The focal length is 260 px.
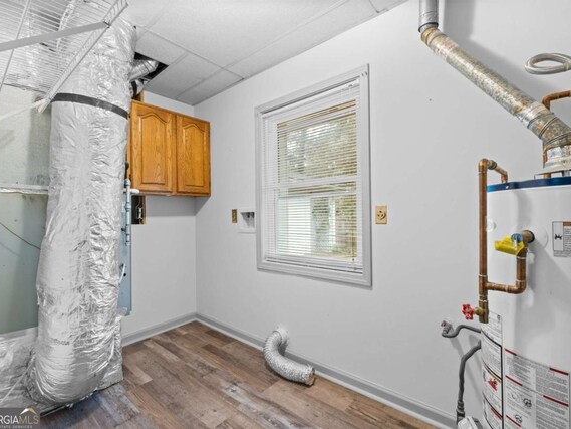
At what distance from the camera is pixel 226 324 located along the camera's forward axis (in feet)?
9.51

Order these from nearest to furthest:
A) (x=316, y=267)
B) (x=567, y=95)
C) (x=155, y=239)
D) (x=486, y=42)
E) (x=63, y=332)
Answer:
(x=567, y=95) < (x=486, y=42) < (x=63, y=332) < (x=316, y=267) < (x=155, y=239)

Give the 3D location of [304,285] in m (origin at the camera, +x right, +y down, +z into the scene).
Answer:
(0.17, 0.60, 2.23)

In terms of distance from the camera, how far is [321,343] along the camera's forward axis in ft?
6.90

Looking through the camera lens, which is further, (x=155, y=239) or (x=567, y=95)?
(x=155, y=239)

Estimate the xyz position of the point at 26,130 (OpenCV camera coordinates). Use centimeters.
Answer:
(-171, -56, 182)

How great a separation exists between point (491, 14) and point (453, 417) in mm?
2236

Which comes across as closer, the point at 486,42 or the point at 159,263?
the point at 486,42

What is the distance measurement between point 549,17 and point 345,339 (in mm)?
2172

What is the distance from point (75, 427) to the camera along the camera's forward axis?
65.8 inches

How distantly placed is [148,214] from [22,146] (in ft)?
4.00

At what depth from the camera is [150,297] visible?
292 centimetres

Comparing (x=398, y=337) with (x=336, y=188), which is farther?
(x=336, y=188)

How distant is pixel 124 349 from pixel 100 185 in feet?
5.71

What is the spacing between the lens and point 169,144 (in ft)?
8.93

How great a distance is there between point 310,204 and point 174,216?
1745 millimetres

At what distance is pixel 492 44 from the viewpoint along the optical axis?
136cm

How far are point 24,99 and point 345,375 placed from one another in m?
2.91

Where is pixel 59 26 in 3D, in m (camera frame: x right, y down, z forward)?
(-1.33, -1.11, 1.62)

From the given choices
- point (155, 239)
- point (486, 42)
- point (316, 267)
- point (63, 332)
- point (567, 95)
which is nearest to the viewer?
point (567, 95)

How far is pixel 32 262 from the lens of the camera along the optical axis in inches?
72.8

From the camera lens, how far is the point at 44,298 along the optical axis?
1649mm

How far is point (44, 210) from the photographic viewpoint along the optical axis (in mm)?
1900
